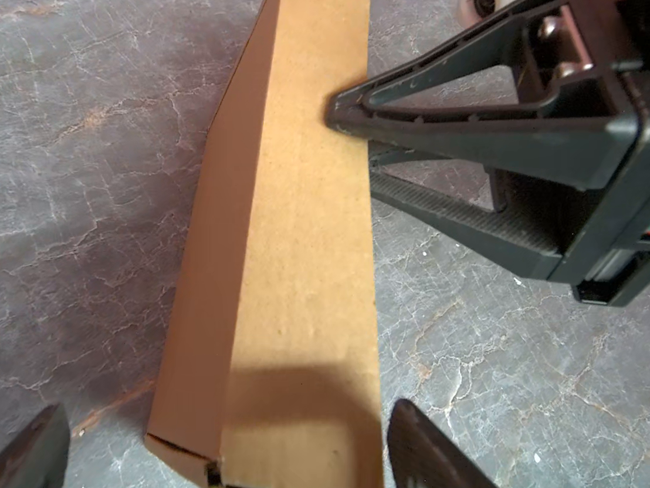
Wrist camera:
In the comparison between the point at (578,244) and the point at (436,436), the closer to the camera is the point at (436,436).
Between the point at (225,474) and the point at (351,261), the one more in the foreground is the point at (225,474).
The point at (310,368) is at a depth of 119 mm.
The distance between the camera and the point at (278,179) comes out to 136 mm.
